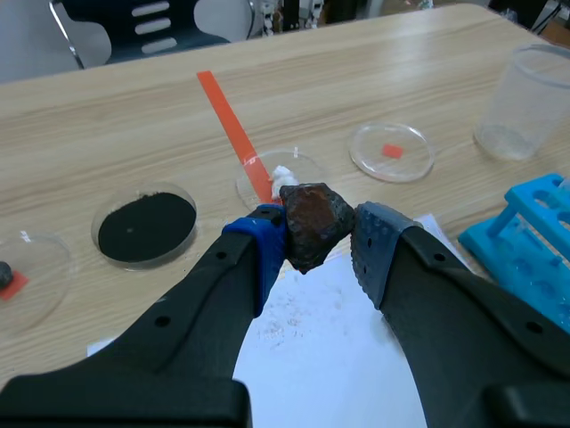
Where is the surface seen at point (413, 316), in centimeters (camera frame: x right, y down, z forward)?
(3.8, 2.9, 10.5)

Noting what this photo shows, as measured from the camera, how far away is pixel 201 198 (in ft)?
1.095

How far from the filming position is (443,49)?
53.6 cm

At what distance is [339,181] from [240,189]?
99 mm

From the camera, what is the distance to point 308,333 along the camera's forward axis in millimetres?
256

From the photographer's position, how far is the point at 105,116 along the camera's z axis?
407 millimetres

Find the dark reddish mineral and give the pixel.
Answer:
[307, 219]

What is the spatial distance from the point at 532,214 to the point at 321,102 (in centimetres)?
27.6

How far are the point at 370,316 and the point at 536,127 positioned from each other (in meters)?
0.260

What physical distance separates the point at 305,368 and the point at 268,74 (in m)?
0.381

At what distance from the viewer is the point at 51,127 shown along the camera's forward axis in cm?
39.1

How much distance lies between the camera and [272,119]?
0.413m

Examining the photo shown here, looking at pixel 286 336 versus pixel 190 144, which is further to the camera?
pixel 190 144

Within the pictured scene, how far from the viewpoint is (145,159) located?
14.35 inches

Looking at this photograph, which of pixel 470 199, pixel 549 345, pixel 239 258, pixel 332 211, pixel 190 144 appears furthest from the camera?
pixel 190 144

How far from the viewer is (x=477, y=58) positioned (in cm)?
52.3

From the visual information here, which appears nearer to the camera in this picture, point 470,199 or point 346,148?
point 470,199

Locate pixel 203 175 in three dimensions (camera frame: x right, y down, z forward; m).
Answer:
(-0.085, -0.045, 0.353)
